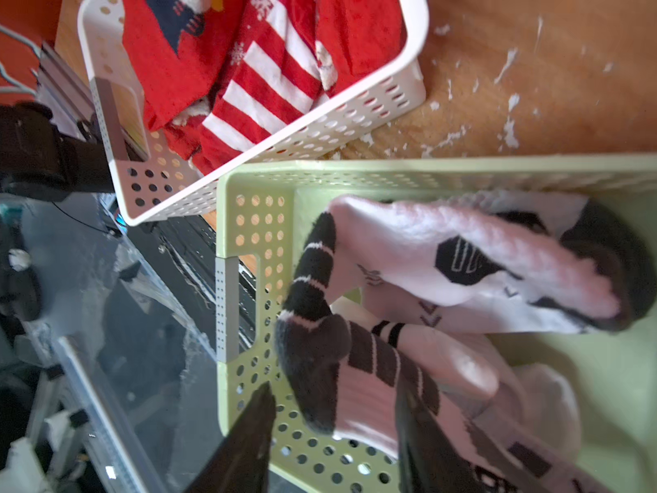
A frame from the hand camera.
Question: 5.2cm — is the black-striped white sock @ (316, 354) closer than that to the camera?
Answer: No

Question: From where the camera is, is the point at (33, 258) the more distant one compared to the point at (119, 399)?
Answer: Yes

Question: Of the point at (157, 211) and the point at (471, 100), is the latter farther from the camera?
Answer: No

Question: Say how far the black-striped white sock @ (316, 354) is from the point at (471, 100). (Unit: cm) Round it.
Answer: 20cm

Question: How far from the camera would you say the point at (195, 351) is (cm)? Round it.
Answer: 38cm

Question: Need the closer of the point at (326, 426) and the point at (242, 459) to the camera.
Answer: The point at (242, 459)

